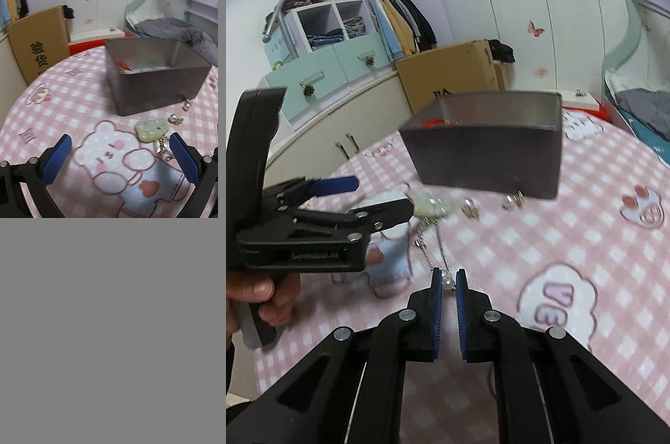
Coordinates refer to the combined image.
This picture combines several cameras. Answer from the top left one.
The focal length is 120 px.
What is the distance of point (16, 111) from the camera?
16.7 cm

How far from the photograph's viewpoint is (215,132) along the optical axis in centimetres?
12.7

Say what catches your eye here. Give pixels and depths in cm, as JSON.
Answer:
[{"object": "dark metal box", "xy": [155, 89], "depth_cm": 12.6}, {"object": "pale green pendant", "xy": [151, 132], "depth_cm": 13.5}, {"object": "brown cardboard box", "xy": [38, 43], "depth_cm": 70.0}, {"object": "round desk", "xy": [84, 104], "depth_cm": 17.1}]

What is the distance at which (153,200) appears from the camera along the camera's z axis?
0.299 feet

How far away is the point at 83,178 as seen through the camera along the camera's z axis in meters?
0.111

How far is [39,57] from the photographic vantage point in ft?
2.579

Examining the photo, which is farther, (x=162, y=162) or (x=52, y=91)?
(x=52, y=91)

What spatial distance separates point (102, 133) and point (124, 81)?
68 mm

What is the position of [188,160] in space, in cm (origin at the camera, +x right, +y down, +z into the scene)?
(5.6, 3.9, 7.0)

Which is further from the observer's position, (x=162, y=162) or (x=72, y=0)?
(x=72, y=0)

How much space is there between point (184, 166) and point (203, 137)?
0.282ft

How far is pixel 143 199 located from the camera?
9.4 centimetres

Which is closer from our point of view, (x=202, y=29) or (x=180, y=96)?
(x=180, y=96)

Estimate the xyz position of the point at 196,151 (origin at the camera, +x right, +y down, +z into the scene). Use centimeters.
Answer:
(6.5, 3.4, 7.1)

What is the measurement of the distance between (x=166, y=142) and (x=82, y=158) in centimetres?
9.7

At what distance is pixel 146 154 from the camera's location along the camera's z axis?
4.89 inches

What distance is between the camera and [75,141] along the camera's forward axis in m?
0.138

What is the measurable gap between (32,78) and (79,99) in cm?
98.7
